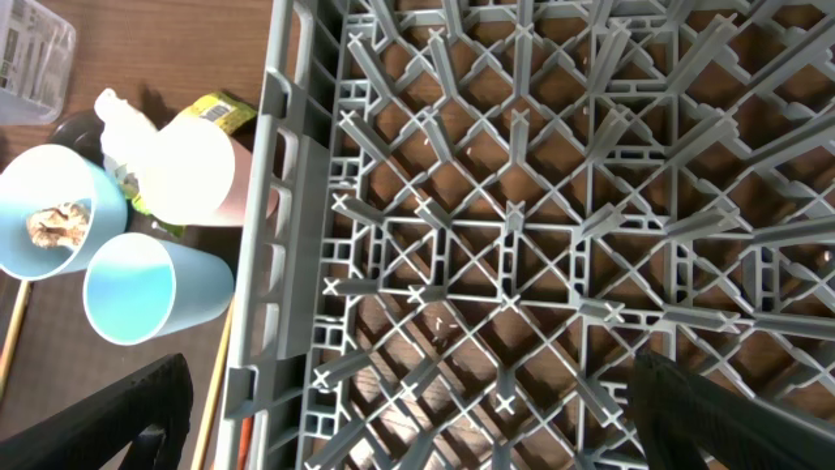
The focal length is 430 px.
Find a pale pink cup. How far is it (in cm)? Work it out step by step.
Position in the image: (196, 171)
Endpoints: (189, 223), (201, 119)
Apparent span = √((201 − 189)² + (223 − 119)²) = 105 px
True span ≈ 7.4 cm
Distance from the camera = focal length × true span / apparent span = 430 × 7.4 / 105 = 30.3 cm
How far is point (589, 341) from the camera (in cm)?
29.6
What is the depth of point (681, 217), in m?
0.29
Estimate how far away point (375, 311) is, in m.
0.34
